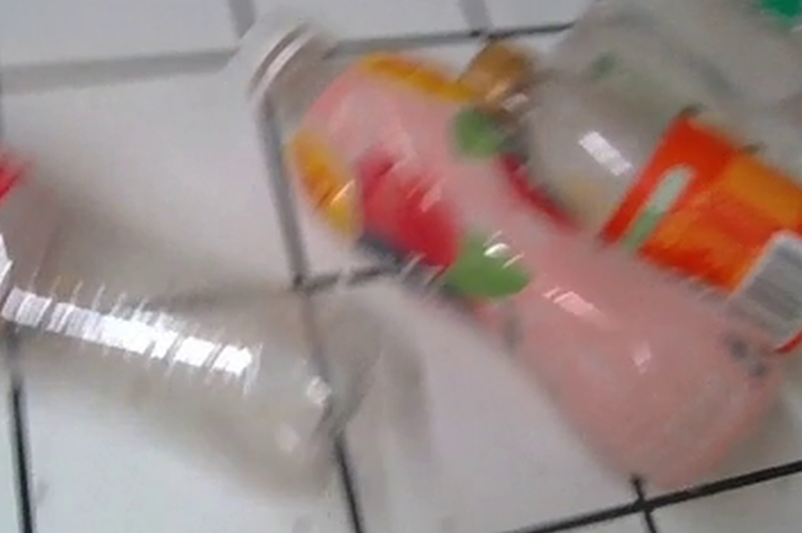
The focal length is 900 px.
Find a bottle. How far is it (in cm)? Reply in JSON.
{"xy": [655, 374], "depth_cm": 26.4}
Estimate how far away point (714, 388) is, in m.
0.262
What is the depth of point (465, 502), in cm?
30.0
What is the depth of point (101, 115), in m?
0.337
